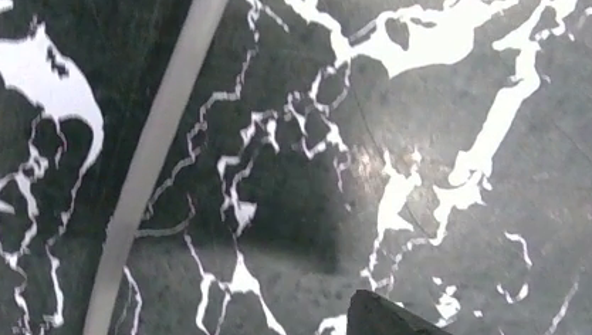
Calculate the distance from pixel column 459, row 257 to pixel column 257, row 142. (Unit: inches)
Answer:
2.5 inches
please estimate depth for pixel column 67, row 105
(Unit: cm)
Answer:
13.0 centimetres
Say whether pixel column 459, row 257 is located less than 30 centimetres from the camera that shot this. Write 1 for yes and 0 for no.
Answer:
1
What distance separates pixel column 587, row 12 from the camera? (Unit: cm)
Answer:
14.2 centimetres
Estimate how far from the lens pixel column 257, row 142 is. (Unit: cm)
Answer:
14.2 centimetres
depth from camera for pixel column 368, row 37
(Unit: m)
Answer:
0.136 metres
